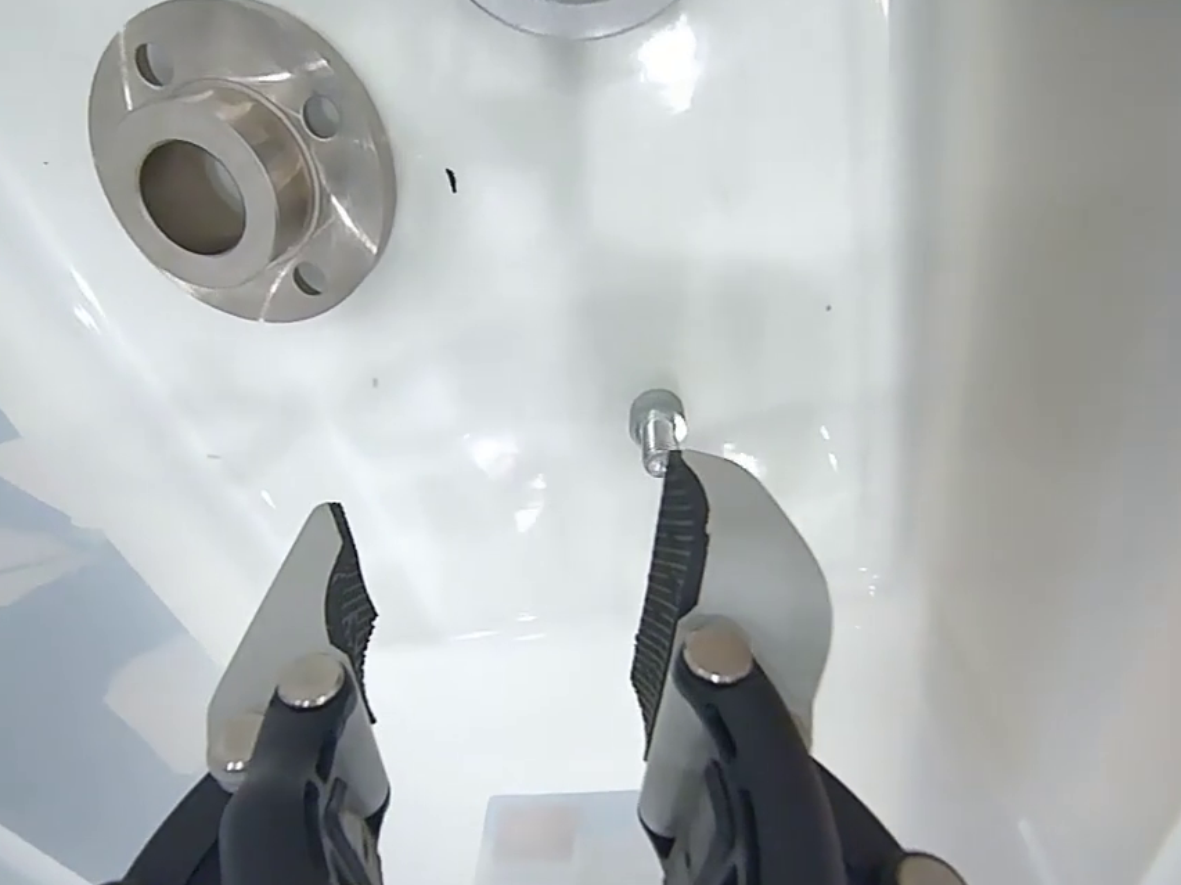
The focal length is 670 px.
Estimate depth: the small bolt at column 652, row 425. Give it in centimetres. It's about 15.2 centimetres away.
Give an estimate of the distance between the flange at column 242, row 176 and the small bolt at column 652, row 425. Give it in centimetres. About 9.2 centimetres apart.
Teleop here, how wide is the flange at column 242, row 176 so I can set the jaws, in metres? My estimate is 0.049 metres.
